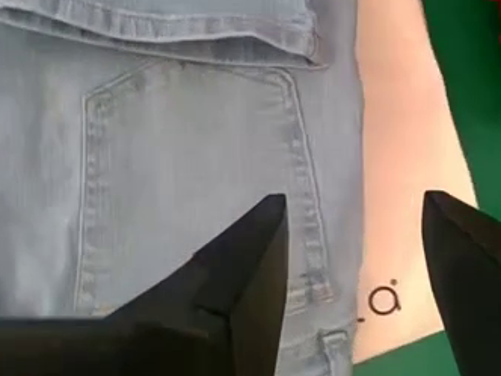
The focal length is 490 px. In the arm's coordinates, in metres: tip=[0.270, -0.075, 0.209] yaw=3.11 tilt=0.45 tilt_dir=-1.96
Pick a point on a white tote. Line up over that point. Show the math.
White tote: pixel (403, 216)
Where the gripper would land: (265, 190)
Gap right in the picture ≈ 0.095 m
Gap up in the picture ≈ -0.019 m
Picture right, in the arm's axes = (cos(yaw), sin(yaw)) = (cos(3.11), sin(3.11)) = (-1.000, 0.032)
Picture up, in the arm's axes = (-sin(yaw), cos(yaw)) = (-0.032, -1.000)
Move = gap right × picture right + gap up × picture up = 0.095 × (-1.000, 0.032) + (-0.019) × (-0.032, -1.000) = (-0.094, 0.022) m
Target = tip + move = (0.270, -0.075) + (-0.094, 0.022) = (0.176, -0.053) m
Length of the move = √((-0.094)² + 0.022²) = 0.097 m
Lined up before moving (within 0.02 m)? 0.097 ≥ 0.02, so no
